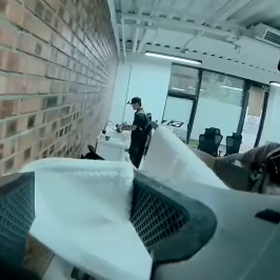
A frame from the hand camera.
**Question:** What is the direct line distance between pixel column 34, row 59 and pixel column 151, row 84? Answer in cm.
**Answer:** It's about 382 cm.

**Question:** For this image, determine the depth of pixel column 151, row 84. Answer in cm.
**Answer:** 394 cm from the camera.

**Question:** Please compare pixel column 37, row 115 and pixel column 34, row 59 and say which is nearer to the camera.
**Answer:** Pixel column 34, row 59 is the nearer one.

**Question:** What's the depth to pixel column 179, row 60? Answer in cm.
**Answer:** About 338 cm.

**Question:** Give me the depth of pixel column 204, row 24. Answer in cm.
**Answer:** Pixel column 204, row 24 sits about 211 cm away.

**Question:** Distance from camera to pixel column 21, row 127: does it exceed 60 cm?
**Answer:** no

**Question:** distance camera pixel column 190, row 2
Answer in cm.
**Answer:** Close to 168 cm.

